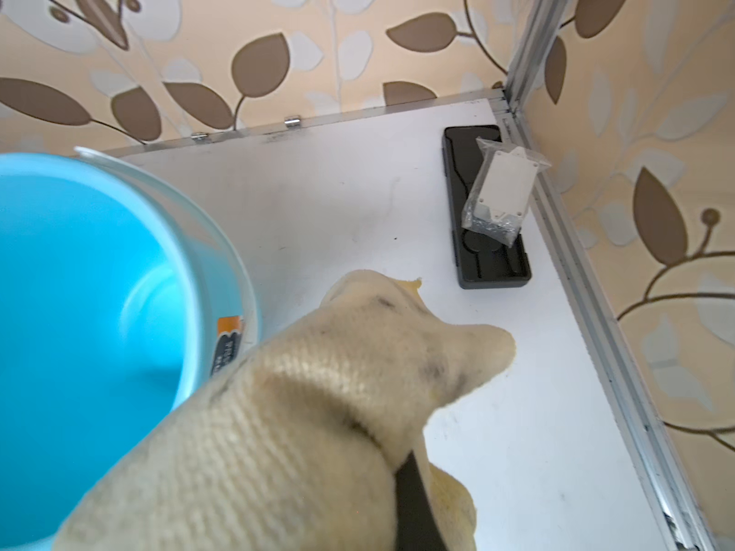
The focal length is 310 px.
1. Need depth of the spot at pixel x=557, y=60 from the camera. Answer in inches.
around 18.1 inches
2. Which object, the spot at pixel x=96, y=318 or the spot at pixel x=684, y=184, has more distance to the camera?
the spot at pixel x=684, y=184
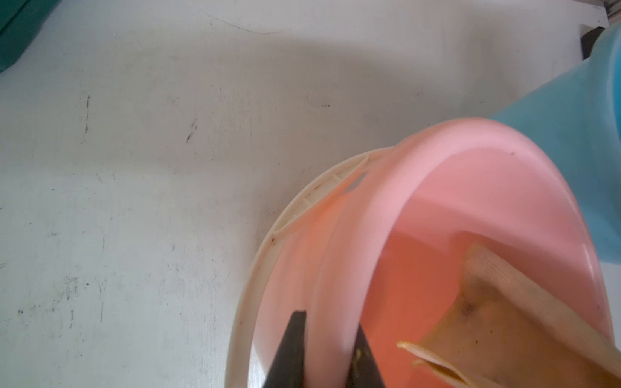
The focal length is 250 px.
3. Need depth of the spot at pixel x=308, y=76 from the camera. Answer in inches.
around 12.3 inches
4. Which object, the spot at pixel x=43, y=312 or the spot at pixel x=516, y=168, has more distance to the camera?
the spot at pixel x=43, y=312
